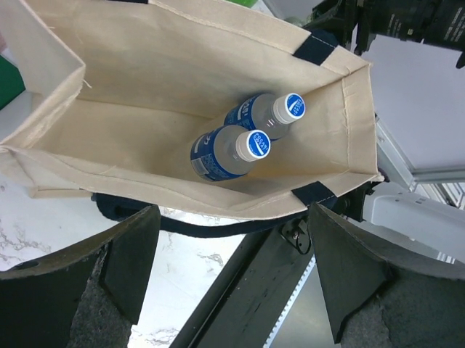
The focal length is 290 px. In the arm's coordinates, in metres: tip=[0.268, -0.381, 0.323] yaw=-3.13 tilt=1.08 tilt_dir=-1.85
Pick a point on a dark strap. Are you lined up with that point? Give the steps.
Dark strap: pixel (115, 208)
Where the gripper would land if it went straight down: (191, 211)
Gap right in the image ~ -0.052 m
Gap up in the image ~ 0.003 m
Image right, in the arm's axes = (cos(yaw), sin(yaw)) = (cos(-3.13), sin(-3.13)) = (-1.000, -0.012)
Image up, in the arm's axes = (-sin(yaw), cos(yaw)) = (0.012, -1.000)
Move = gap right * image right + gap up * image up = -0.052 * (-1.000, -0.012) + 0.003 * (0.012, -1.000) = (0.052, -0.002) m
Target = tip + move = (0.268, -0.381) + (0.052, -0.002) = (0.320, -0.383) m
Length of the move = sqrt(0.052**2 + (-0.002)**2) = 0.052 m
Lined up (within 0.02 m)? 0.052 >= 0.02, so no
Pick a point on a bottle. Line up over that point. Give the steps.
Bottle: pixel (265, 112)
Where the gripper would land if it went straight down: (191, 211)
Gap right in the image ~ 0.115 m
Gap up in the image ~ 0.117 m
Image right, in the arm's axes = (cos(yaw), sin(yaw)) = (cos(-3.13), sin(-3.13)) = (-1.000, -0.012)
Image up, in the arm's axes = (-sin(yaw), cos(yaw)) = (0.012, -1.000)
Move = gap right * image right + gap up * image up = 0.115 * (-1.000, -0.012) + 0.117 * (0.012, -1.000) = (-0.114, -0.118) m
Target = tip + move = (0.268, -0.381) + (-0.114, -0.118) = (0.154, -0.499) m
Length of the move = sqrt((-0.114)**2 + (-0.118)**2) = 0.164 m
Lined up before moving (within 0.02 m)? 0.164 >= 0.02, so no
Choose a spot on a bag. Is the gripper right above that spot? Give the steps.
Bag: pixel (128, 80)
Where the gripper would land if it went straight down: (191, 211)
Gap right in the image ~ -0.031 m
Gap up in the image ~ 0.163 m
Image right, in the arm's axes = (cos(yaw), sin(yaw)) = (cos(-3.13), sin(-3.13)) = (-1.000, -0.012)
Image up, in the arm's axes = (-sin(yaw), cos(yaw)) = (0.012, -1.000)
Move = gap right * image right + gap up * image up = -0.031 * (-1.000, -0.012) + 0.163 * (0.012, -1.000) = (0.033, -0.163) m
Target = tip + move = (0.268, -0.381) + (0.033, -0.163) = (0.301, -0.544) m
Length of the move = sqrt(0.033**2 + (-0.163)**2) = 0.166 m
Lined up (within 0.02 m)? 0.166 >= 0.02, so no
